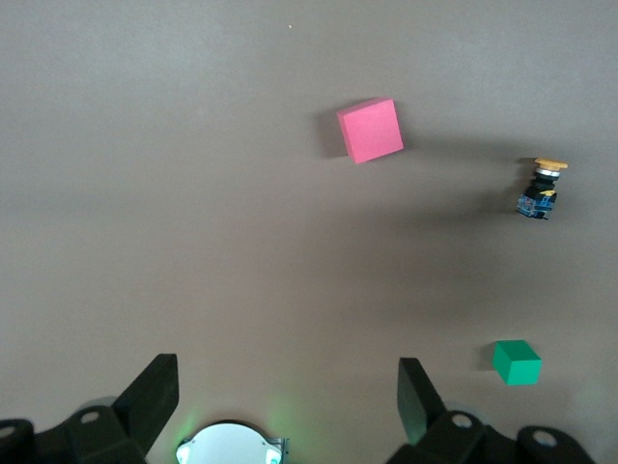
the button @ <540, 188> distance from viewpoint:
50 cm
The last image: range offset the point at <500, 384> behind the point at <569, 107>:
17 cm
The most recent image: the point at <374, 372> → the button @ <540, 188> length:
39 cm
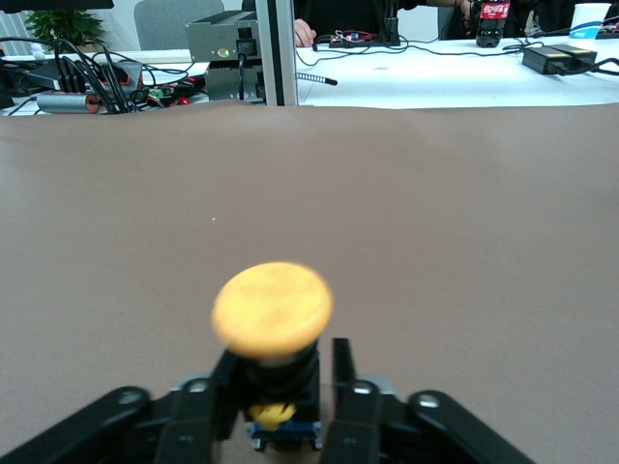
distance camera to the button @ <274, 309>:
12 cm
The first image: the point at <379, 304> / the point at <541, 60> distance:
40 cm
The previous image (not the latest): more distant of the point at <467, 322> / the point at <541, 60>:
the point at <467, 322>
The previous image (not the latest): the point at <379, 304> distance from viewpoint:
59 cm
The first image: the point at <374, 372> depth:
64 cm
